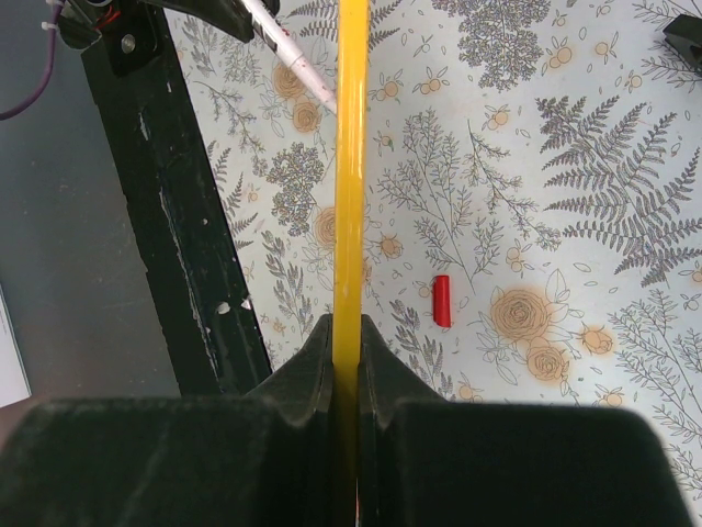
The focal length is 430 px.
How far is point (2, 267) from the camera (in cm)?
57.4
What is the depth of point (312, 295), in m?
0.400
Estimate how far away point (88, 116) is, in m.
0.496
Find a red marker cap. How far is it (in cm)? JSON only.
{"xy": [442, 288], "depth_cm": 34.9}
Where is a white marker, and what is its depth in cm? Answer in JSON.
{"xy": [274, 35], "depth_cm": 17.8}
